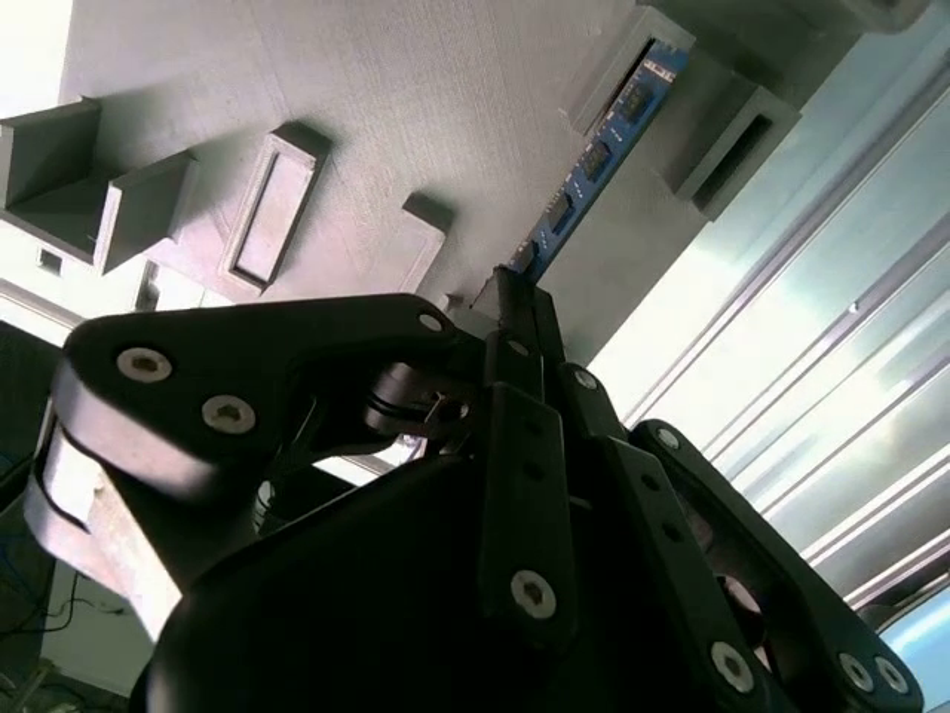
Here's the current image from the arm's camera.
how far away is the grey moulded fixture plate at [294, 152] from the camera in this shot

Around 184 millimetres.

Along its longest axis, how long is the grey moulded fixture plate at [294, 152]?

About 59 millimetres.

